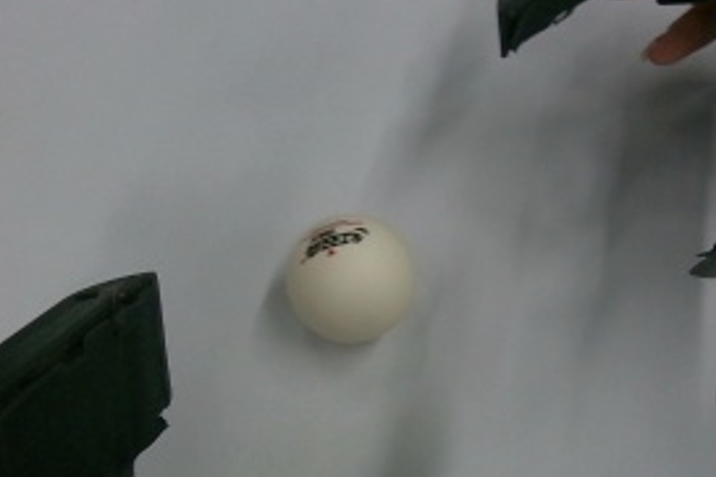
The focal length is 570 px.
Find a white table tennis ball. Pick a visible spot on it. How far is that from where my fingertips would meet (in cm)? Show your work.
Where the fingertips would meet: at (439, 313), depth ≈ 11.4 cm
White table tennis ball: at (350, 271), depth ≈ 16.2 cm
Forward = object depth − fingertip depth = 16.2 − 11.4 = 4.8 cm
Right of the fingertips ≈ -2.1 cm
Down from the fingertips ≈ -0.9 cm
Distance = √(forward² + right² + down²) = √(4.8² + (-2.1)² + (-0.9)²) = 5.3 cm
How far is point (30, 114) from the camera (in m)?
0.218
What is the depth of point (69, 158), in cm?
21.2
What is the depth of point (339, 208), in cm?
21.3
